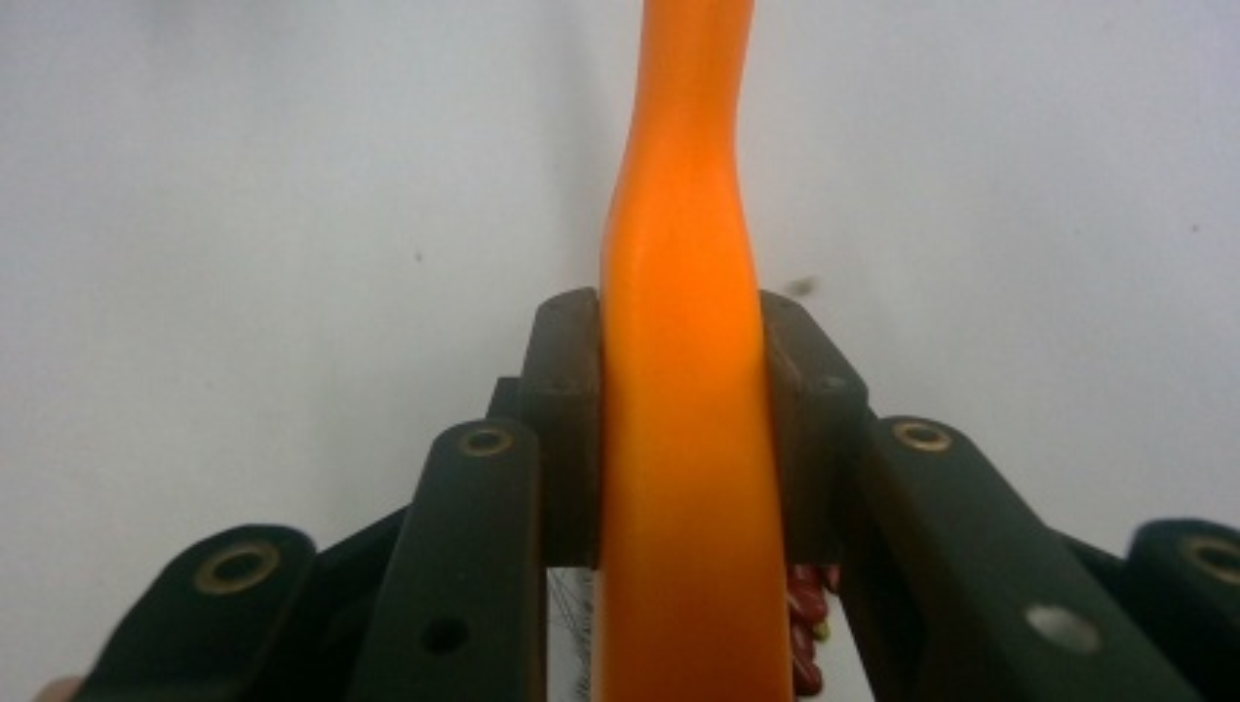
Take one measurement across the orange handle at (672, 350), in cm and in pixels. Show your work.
Actual size ≈ 2.2 cm
Endpoints: (603, 350), (761, 350)
Size in the image = 761 - 603 = 158 px
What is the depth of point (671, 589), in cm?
7.4
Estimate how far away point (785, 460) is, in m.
0.079
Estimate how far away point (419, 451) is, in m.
0.154
